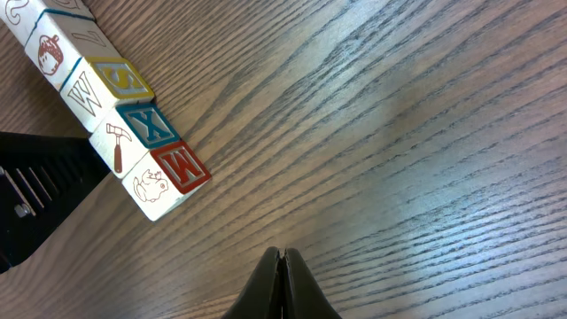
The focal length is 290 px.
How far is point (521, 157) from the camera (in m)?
0.124
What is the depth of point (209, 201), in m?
0.183
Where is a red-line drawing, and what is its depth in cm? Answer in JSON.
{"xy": [151, 187], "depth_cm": 15.5}
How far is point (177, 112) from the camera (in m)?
0.173
